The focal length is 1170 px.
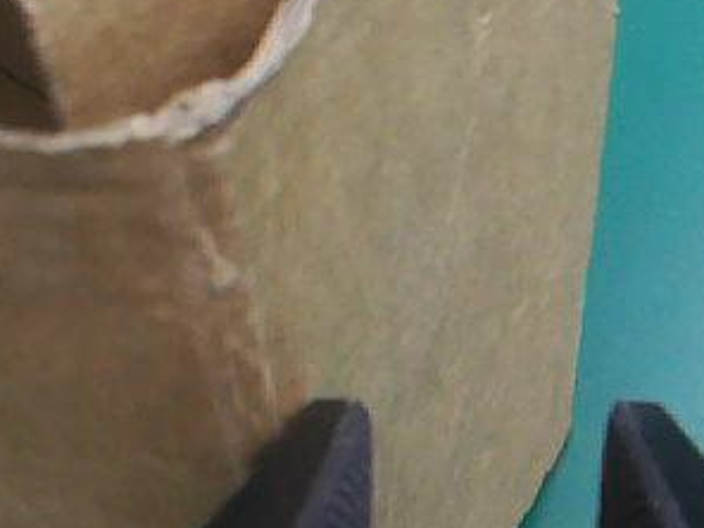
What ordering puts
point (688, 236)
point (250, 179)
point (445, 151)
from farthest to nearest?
point (688, 236) > point (445, 151) > point (250, 179)

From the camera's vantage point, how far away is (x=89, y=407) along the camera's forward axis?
4.36 inches

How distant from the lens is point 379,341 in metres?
0.140

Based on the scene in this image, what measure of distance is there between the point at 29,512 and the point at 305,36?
0.191 ft

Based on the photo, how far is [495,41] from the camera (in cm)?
14.3

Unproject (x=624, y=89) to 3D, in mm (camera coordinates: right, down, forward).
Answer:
(74, -47, 311)

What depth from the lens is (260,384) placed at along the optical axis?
0.110 metres

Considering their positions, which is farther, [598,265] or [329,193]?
[598,265]

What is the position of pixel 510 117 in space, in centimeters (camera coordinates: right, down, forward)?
(2.1, -2.0, 15.8)

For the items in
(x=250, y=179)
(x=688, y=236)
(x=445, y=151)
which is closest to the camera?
(x=250, y=179)

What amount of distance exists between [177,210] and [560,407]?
187mm

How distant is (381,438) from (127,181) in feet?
0.237

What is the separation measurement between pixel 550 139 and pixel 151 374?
0.093 meters

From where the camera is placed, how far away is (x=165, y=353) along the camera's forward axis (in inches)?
4.08

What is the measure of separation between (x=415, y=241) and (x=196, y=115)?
54 millimetres

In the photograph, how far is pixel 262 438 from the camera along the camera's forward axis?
113mm

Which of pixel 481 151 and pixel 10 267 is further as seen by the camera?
pixel 481 151

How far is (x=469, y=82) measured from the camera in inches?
5.48

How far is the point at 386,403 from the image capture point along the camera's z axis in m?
0.150

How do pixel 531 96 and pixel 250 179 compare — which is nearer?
pixel 250 179

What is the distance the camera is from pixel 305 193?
0.108 meters

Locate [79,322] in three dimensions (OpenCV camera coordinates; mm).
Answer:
(-23, 5, 103)
